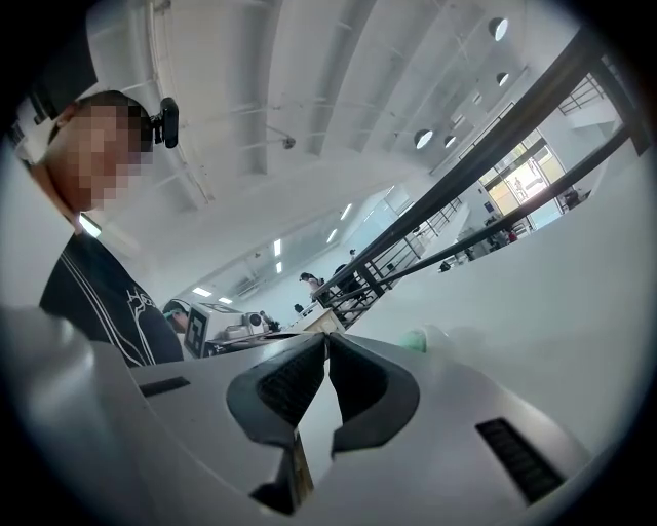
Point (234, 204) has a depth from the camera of 2.69 m.
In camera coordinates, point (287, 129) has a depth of 2.54 m.
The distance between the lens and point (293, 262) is 6.44 m.
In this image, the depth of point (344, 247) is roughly 6.75 m.
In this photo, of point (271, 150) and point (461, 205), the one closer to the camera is point (271, 150).
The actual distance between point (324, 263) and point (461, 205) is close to 6.54 m.
